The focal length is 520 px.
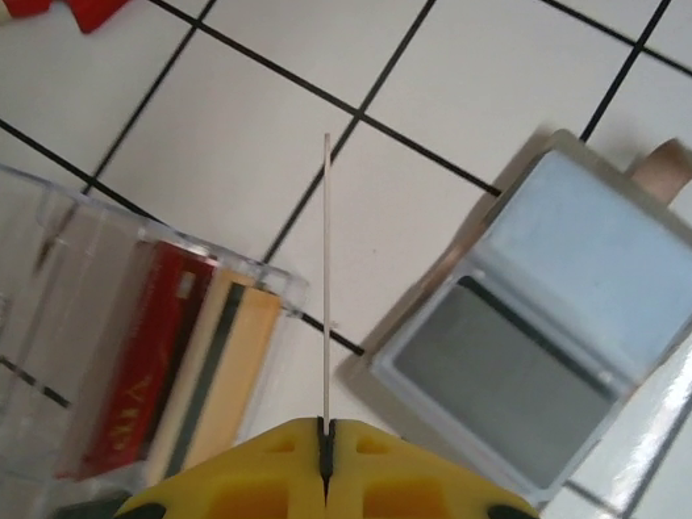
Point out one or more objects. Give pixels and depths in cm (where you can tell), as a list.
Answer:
- red card (144, 360): 18.9 cm
- card holder (559, 321): 23.7 cm
- clear tray (20, 268)
- orange-yellow card (237, 367): 22.4 cm

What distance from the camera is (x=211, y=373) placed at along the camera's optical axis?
20.7 cm

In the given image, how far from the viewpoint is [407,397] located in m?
0.233

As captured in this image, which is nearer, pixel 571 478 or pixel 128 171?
pixel 571 478

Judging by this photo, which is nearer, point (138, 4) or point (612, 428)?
point (612, 428)

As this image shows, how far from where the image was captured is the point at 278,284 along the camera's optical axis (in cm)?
24.9

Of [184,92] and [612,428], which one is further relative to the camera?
[184,92]

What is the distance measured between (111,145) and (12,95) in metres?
0.064

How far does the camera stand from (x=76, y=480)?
17.2 centimetres

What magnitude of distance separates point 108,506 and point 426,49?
0.815ft

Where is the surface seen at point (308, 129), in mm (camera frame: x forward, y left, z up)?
(260, 19, 65)

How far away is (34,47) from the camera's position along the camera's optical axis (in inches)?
10.59

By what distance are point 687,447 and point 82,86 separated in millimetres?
341

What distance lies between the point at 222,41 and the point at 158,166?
74mm

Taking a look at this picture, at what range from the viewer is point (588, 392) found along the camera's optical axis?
0.233 meters

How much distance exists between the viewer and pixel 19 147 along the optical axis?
26.3 centimetres

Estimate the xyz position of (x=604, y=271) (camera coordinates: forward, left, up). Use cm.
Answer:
(23.8, -11.6, -0.5)

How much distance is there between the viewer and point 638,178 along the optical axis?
0.813 feet
